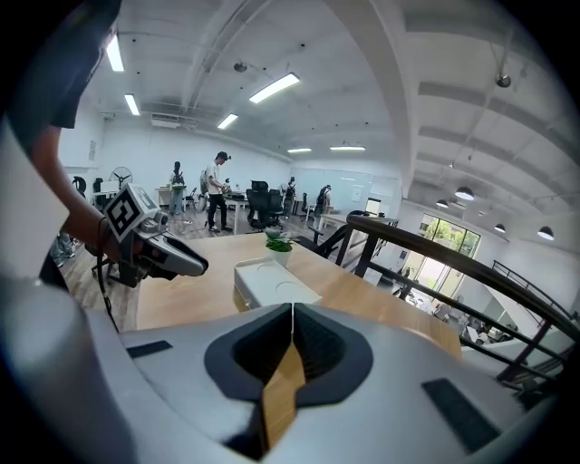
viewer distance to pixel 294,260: 67.0 centimeters.
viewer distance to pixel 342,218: 263.9 centimeters.
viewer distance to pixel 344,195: 513.8 centimeters.
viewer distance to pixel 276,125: 452.8 centimeters.
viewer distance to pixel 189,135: 351.6 centimeters.
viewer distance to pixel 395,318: 37.4 centimeters.
